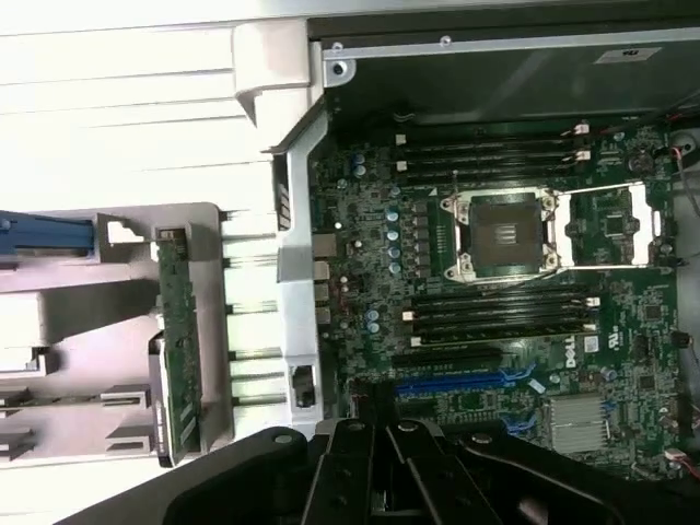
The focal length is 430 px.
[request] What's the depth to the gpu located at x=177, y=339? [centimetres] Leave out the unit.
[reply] 30.1
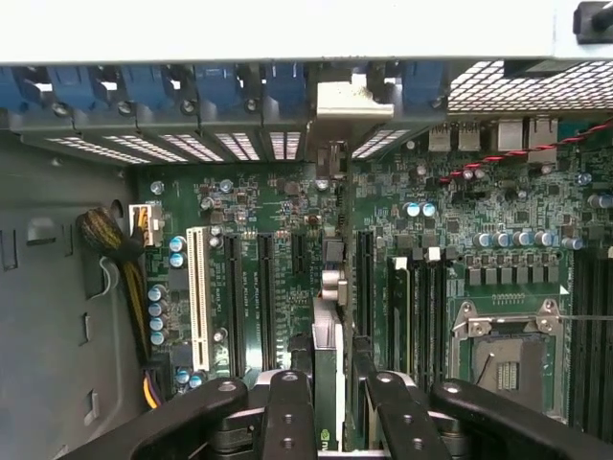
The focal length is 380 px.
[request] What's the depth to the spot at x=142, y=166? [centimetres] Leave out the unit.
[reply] 22.7
